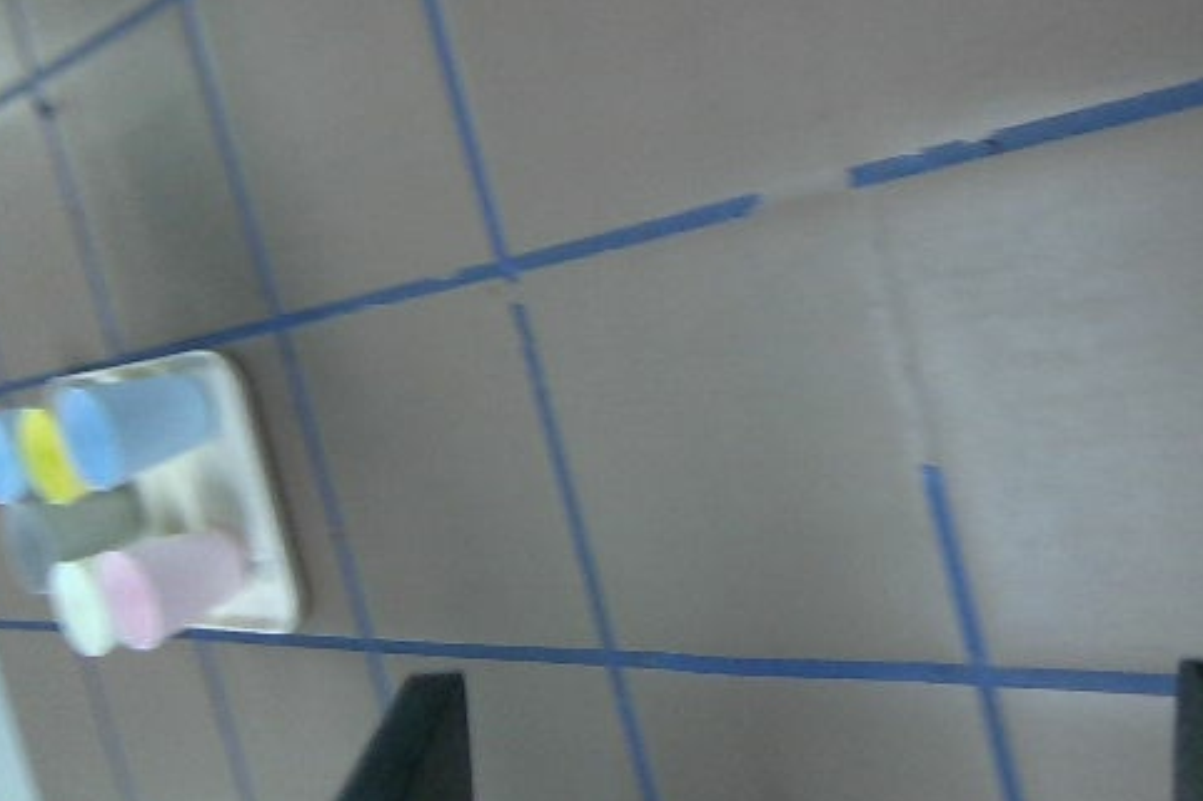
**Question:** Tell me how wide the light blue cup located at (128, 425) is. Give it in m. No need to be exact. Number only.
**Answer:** 0.06

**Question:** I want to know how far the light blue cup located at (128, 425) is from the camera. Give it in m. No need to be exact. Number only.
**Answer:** 0.75

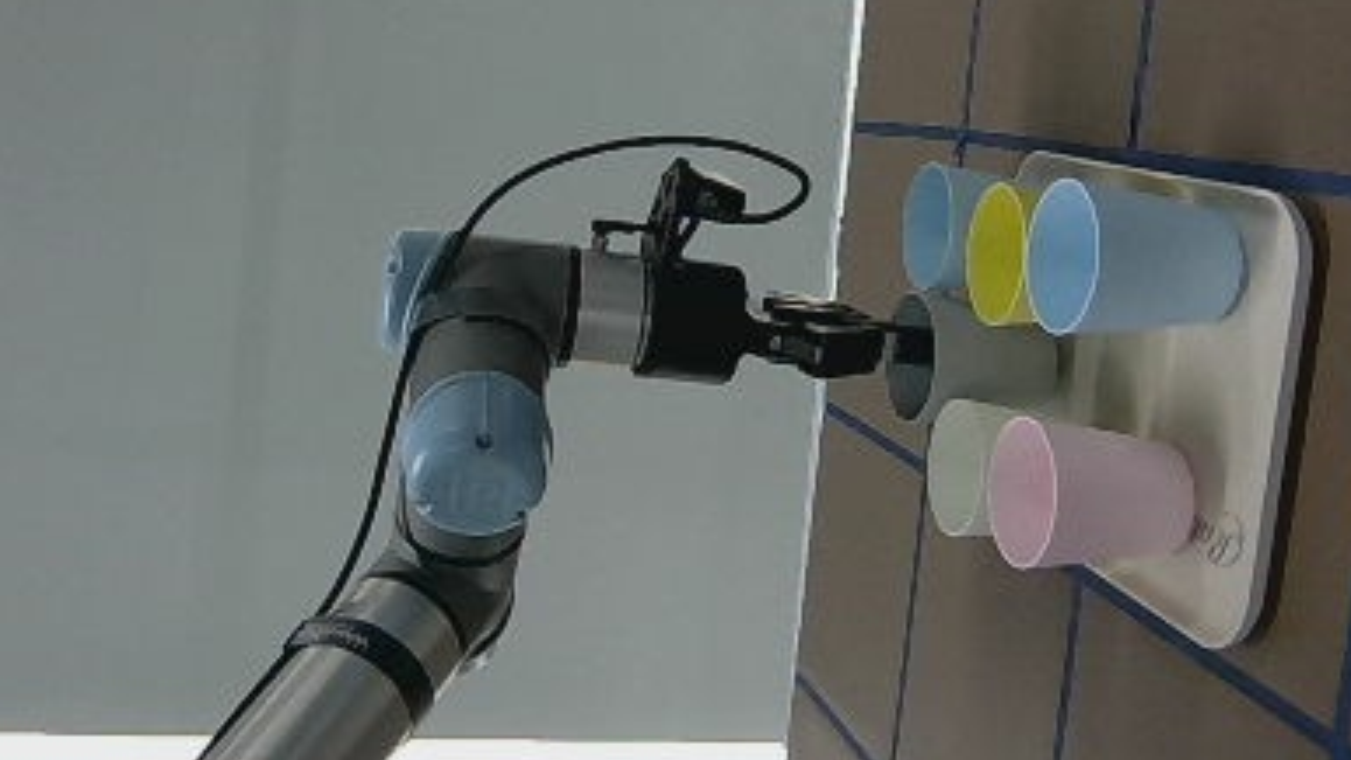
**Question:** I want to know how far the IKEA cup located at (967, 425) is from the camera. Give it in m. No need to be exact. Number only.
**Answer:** 0.91

